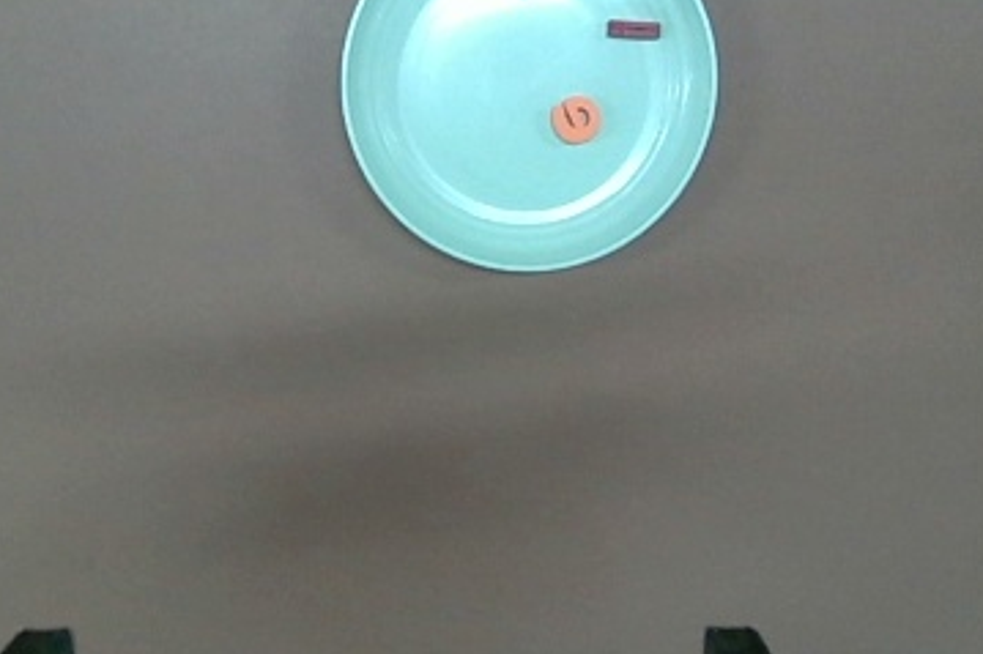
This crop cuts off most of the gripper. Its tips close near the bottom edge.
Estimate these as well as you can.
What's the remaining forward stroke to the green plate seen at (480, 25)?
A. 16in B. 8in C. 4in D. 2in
A
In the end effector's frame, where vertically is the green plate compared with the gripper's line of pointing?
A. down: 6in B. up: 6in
B
